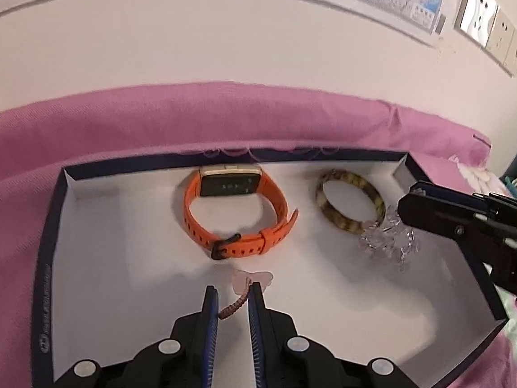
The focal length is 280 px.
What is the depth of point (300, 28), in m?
0.198
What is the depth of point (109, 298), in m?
0.136
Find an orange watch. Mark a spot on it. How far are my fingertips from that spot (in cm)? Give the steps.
Where the fingertips would meet: at (230, 293), depth ≈ 13.1 cm
Orange watch: at (214, 180), depth ≈ 17.7 cm
Forward = object depth − fingertip depth = 17.7 − 13.1 = 4.6 cm
Right of the fingertips ≈ -1.0 cm
Down from the fingertips ≈ -6.2 cm
Distance = √(forward² + right² + down²) = √(4.6² + (-1.0)² + (-6.2)²) = 7.8 cm
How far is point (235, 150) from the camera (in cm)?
18.4
